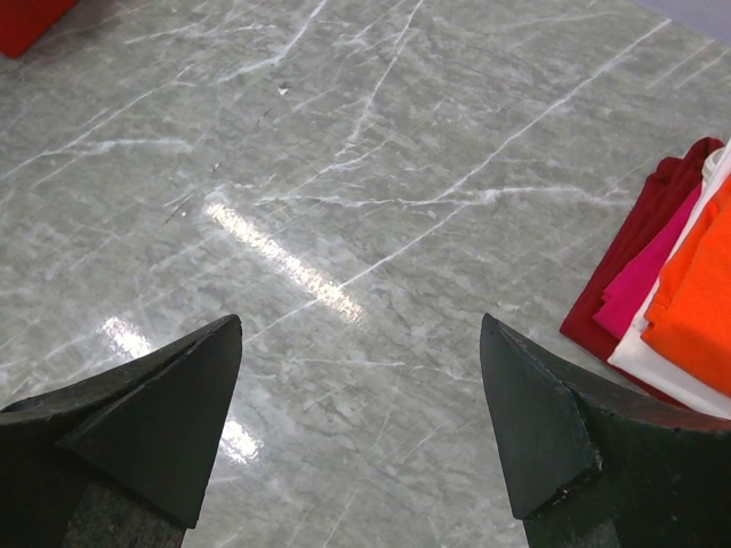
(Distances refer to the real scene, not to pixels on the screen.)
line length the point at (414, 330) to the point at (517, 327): 8.5 centimeters
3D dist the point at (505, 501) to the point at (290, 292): 23.5 centimeters
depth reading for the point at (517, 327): 36.8 centimeters
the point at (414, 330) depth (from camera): 37.3 centimeters
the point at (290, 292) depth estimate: 39.0 centimeters
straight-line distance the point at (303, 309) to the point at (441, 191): 16.3 centimeters
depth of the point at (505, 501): 33.0 centimeters
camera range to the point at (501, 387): 12.3 centimeters
